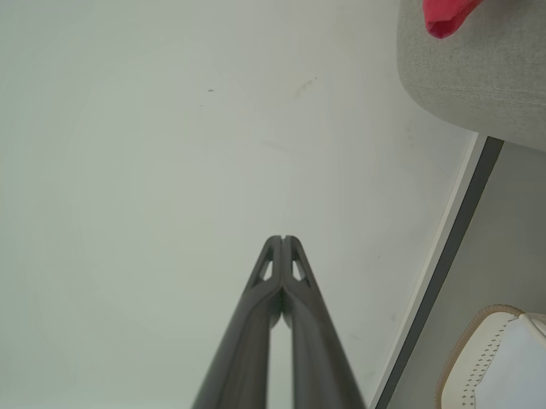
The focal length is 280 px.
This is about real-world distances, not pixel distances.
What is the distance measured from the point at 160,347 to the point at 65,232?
0.392 meters

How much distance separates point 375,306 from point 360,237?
22.3 cm

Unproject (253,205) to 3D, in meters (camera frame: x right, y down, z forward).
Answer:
(-0.042, 0.003, 0.596)

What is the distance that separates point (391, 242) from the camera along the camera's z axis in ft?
2.077

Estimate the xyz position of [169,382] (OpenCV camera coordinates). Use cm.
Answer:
(-31.8, 54.0, 80.4)

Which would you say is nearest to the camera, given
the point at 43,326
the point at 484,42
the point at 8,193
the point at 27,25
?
the point at 484,42

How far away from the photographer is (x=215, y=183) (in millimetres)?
578

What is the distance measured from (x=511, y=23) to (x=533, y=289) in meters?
0.498

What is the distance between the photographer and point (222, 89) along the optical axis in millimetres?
512

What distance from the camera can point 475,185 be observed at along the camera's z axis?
57.5cm

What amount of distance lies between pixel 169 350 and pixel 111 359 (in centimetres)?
17.0

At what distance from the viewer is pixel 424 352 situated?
725 millimetres

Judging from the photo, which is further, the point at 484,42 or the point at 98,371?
the point at 98,371

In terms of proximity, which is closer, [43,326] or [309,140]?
[309,140]

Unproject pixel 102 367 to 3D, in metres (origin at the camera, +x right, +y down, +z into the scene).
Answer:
(-0.498, 0.475, 0.773)

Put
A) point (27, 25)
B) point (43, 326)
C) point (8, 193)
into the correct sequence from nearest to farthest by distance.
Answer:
point (27, 25) < point (8, 193) < point (43, 326)

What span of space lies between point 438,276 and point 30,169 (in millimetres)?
936

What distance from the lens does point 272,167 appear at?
56.6 centimetres

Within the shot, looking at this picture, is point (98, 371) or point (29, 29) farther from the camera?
point (98, 371)

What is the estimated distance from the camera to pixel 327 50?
1.606ft

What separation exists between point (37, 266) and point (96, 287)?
0.133m

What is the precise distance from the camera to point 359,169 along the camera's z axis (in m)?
0.568

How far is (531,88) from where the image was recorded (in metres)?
0.176
